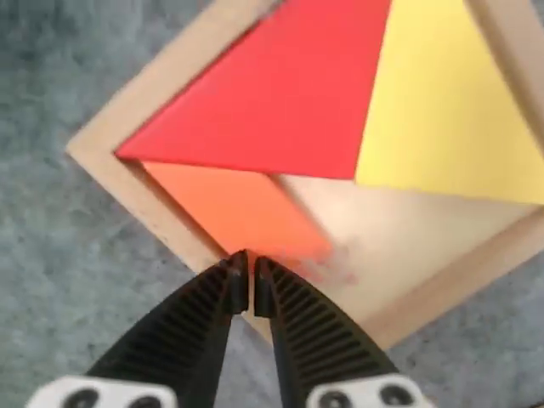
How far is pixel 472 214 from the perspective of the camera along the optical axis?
0.137 m

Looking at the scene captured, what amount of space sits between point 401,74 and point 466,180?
41mm

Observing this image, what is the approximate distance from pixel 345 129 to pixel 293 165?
19 mm

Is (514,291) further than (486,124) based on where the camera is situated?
Yes

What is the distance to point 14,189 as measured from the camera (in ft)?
0.408

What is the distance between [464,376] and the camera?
16.6 centimetres

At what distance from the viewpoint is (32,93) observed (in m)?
0.115

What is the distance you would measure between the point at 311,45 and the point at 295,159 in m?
0.032

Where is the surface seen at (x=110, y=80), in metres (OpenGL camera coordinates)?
(-0.046, 0.035, -0.115)

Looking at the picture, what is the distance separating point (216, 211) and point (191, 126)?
29mm

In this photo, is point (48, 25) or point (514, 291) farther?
point (514, 291)

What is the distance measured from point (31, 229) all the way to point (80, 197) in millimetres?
21

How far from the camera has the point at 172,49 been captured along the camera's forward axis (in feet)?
0.352

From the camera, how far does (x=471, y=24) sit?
0.108 m

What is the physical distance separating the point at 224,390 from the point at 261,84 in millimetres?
123

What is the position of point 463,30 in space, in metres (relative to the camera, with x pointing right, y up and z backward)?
(0.055, 0.048, -0.109)

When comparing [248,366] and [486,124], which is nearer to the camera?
[486,124]

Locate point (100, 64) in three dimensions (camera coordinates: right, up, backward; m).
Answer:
(-0.049, 0.040, -0.113)

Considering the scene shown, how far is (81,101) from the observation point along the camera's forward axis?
0.116 metres

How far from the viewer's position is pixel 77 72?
0.114 m

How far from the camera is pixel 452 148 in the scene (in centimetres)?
12.0
